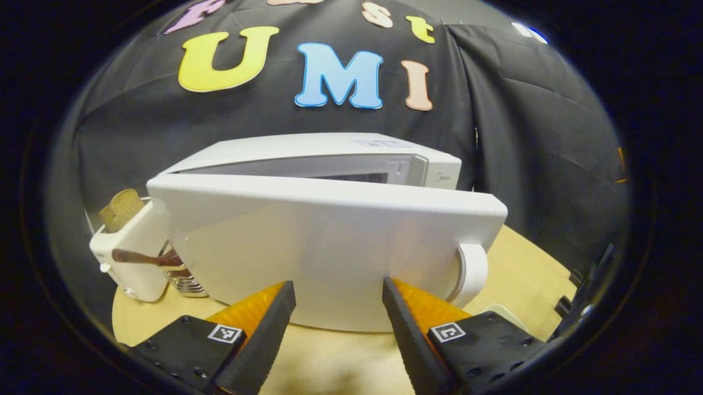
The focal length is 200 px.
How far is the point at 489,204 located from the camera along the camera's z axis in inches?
4.70

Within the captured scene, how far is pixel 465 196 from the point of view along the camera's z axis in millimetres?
127

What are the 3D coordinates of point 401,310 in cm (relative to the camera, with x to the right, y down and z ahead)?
(3.1, 7.5, 9.3)

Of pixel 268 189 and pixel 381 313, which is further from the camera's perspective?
pixel 381 313

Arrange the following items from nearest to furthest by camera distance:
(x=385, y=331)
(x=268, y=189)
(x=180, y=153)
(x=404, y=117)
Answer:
(x=268, y=189)
(x=385, y=331)
(x=180, y=153)
(x=404, y=117)

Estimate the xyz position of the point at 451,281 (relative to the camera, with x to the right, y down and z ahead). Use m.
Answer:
(0.095, 0.088, 0.149)

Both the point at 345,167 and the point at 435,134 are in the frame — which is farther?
the point at 435,134

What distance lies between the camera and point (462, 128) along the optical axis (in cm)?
88.6

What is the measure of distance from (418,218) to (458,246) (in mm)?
50

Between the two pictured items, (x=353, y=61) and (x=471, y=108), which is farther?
(x=471, y=108)

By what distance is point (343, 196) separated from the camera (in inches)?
4.52

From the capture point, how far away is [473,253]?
0.12m

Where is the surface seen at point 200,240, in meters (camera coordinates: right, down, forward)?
(-0.145, 0.047, 0.141)

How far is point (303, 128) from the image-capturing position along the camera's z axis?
638 mm

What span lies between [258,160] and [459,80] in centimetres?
121.0

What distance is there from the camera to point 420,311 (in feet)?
0.29

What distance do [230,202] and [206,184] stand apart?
29mm

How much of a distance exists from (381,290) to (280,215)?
115 mm

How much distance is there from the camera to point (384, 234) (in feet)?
0.41

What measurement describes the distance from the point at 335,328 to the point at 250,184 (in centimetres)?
24.5

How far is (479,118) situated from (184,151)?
4.353ft

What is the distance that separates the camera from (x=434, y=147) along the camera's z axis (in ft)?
2.99

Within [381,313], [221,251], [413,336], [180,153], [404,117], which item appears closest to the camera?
[413,336]
